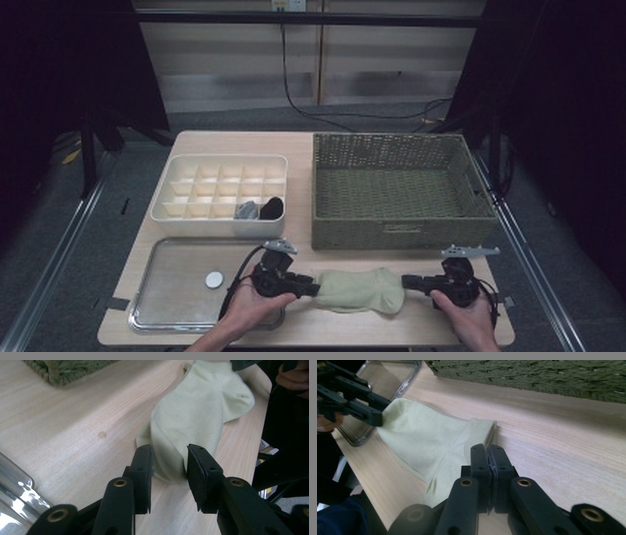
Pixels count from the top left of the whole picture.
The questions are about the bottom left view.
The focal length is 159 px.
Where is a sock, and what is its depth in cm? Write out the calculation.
Position in the image: (197, 415)
Endpoints: (164, 396), (219, 440)
Span in pixels = √((219 - 164)² + (440 - 396)²) = 70 px
Physical span ≈ 7.1 cm
Depth = focal length · physical span / span in pixels = 159 · 7.1 / 70 = 16.1 cm
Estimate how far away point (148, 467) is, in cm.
7.7
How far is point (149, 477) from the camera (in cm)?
7.8
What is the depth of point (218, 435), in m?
0.161
